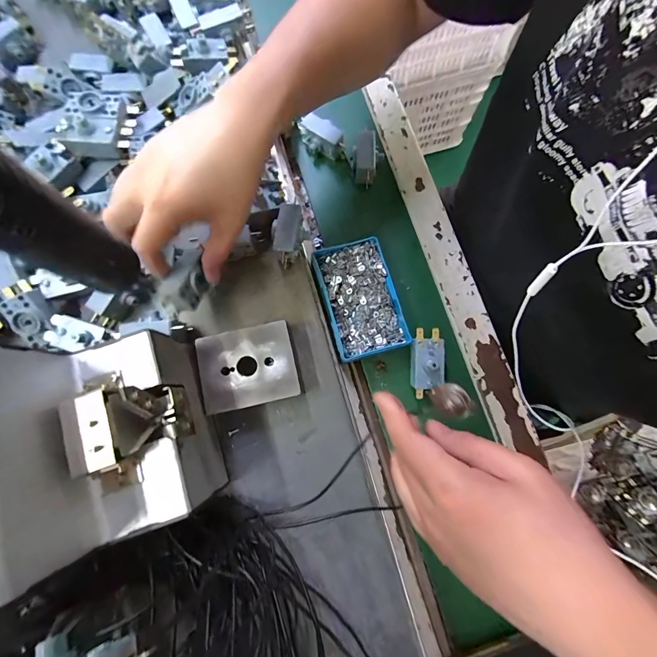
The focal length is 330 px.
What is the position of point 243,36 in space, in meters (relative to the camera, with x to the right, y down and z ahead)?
(-0.093, -0.320, 0.365)

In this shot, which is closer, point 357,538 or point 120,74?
point 357,538

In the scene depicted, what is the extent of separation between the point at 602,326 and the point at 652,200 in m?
0.100

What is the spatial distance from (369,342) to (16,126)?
424mm

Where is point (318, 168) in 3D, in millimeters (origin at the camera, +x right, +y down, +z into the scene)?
(-12, -187, 388)

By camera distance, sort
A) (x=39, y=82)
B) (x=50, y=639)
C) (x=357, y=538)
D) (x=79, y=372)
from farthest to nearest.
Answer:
1. (x=39, y=82)
2. (x=357, y=538)
3. (x=79, y=372)
4. (x=50, y=639)

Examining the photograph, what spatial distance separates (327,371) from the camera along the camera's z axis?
30.5 cm

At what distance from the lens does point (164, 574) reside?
239 millimetres

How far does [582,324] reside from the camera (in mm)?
270

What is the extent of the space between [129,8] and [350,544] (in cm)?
59.0

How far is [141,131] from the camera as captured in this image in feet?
1.053

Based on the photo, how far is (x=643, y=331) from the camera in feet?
0.716

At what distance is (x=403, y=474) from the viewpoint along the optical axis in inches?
7.56

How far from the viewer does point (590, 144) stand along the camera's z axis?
0.698 ft

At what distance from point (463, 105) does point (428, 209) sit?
885 millimetres

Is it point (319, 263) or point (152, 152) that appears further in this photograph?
point (319, 263)

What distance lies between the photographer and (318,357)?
0.307m

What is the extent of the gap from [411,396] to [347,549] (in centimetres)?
14.0

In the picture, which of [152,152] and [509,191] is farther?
[509,191]

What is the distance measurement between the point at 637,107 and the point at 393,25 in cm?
19.9

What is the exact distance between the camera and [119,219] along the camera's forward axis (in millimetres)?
235

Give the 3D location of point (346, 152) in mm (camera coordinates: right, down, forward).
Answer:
(20, -194, 366)

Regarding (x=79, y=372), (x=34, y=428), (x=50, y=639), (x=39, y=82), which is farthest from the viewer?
(x=39, y=82)
